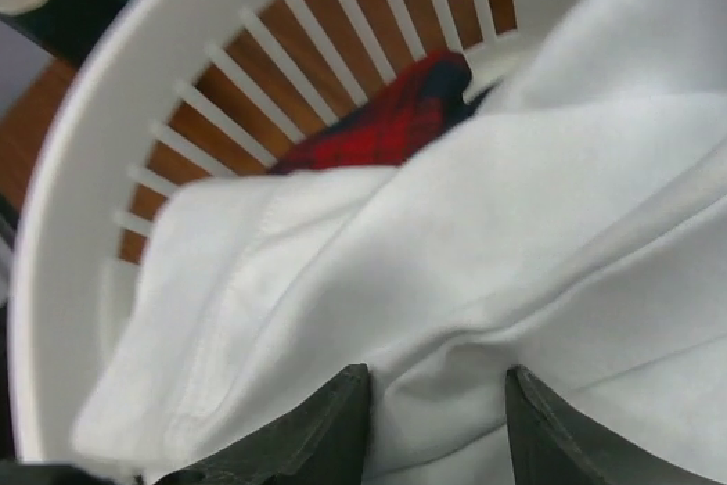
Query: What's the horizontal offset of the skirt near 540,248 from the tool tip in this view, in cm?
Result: Around 2.7cm right.
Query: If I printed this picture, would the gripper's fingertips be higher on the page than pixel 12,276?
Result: No.
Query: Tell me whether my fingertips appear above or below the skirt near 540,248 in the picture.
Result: The fingertips appear below the skirt near 540,248 in the picture.
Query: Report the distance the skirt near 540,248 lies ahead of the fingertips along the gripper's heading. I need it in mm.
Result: 19mm or so.
